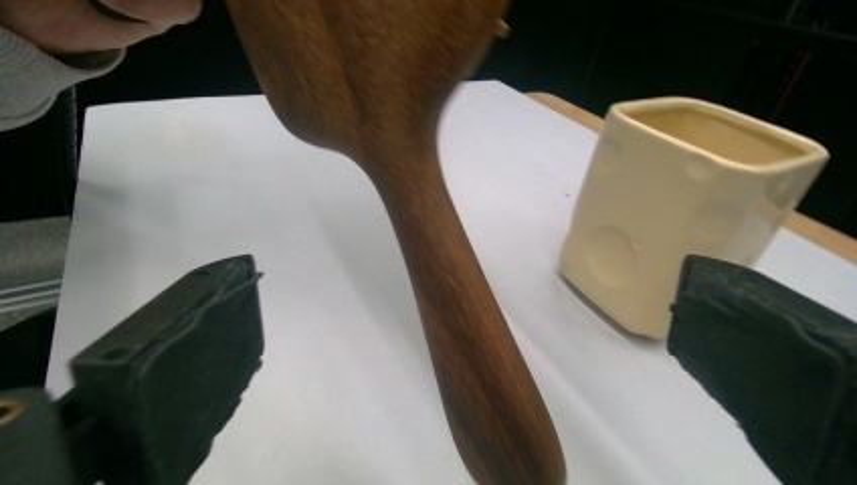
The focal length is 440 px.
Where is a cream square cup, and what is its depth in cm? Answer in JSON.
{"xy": [700, 174], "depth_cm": 18.6}
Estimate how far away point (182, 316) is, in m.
0.067
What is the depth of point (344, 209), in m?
0.322
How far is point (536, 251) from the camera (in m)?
0.303
